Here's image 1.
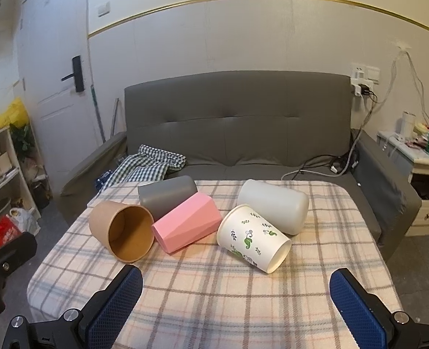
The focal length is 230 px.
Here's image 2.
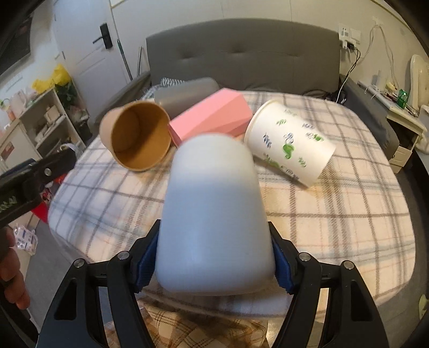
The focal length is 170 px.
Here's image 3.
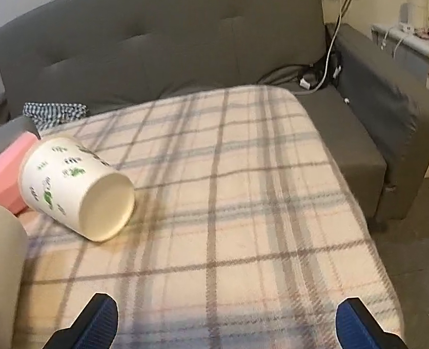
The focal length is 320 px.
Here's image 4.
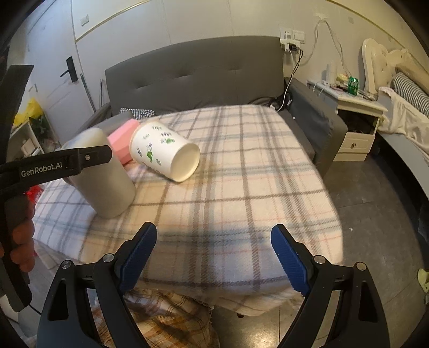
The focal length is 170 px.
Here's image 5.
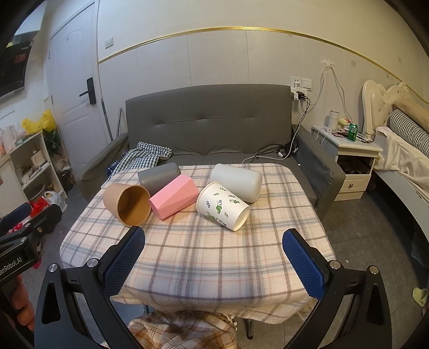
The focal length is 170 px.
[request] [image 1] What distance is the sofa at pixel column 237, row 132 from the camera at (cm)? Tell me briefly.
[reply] Roughly 104.6cm from the viewpoint.
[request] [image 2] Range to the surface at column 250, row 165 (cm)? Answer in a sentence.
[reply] The surface at column 250, row 165 sits about 11.5cm away.
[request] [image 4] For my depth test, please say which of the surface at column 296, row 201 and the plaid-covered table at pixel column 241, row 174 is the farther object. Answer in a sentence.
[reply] The plaid-covered table at pixel column 241, row 174 is the more distant one.
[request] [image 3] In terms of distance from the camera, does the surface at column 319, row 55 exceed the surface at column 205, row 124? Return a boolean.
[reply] true
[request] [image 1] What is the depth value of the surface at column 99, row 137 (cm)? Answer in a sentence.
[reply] It's 139.2cm away.
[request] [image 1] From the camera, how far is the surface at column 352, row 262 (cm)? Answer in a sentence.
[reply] The surface at column 352, row 262 sits about 26.0cm away.
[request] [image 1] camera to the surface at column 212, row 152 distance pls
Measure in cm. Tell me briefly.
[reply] Roughly 110.0cm from the viewpoint.
